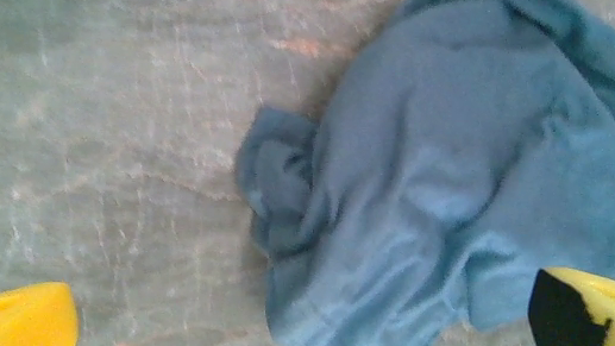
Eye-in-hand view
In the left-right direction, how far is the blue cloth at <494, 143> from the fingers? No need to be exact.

My estimate is 11 cm to the right.

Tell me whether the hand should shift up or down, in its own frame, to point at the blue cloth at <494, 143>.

Move down.

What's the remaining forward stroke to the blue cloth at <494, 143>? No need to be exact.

About 17 cm along the axis.

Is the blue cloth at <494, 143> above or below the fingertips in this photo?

The blue cloth at <494, 143> appears above the fingertips in the photo.

